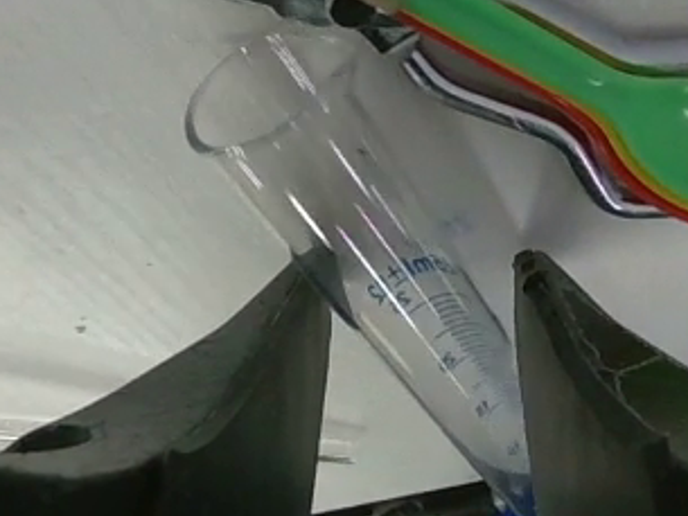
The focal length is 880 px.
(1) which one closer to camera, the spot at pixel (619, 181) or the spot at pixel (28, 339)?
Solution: The spot at pixel (619, 181).
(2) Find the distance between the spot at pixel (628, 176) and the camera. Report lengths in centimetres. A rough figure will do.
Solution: 12 centimetres.
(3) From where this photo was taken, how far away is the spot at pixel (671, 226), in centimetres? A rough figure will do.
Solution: 14 centimetres.
